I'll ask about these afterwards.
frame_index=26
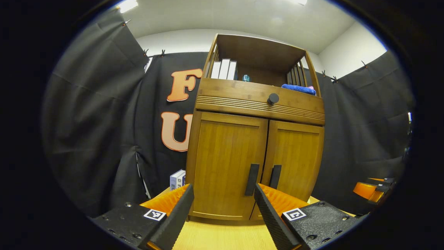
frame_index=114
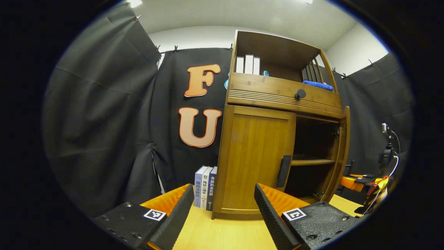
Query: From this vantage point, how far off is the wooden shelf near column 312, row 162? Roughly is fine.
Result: I'd say 423 mm.
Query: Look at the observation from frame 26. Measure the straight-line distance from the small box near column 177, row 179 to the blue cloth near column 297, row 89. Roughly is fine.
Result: Roughly 762 mm.
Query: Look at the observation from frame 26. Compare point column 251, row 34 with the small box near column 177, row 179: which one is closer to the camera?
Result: Looks like the small box near column 177, row 179.
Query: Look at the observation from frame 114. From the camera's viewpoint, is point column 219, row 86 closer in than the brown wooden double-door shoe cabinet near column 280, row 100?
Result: no
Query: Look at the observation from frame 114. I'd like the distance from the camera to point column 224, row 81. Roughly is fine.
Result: I'd estimate 919 mm.
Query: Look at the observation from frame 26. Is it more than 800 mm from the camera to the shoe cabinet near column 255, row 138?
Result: no
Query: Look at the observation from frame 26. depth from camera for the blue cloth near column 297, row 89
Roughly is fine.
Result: The blue cloth near column 297, row 89 sits about 477 mm away.
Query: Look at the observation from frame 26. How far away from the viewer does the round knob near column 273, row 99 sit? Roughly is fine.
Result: Approximately 410 mm.
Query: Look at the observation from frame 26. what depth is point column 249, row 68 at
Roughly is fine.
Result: Roughly 856 mm from the viewpoint.
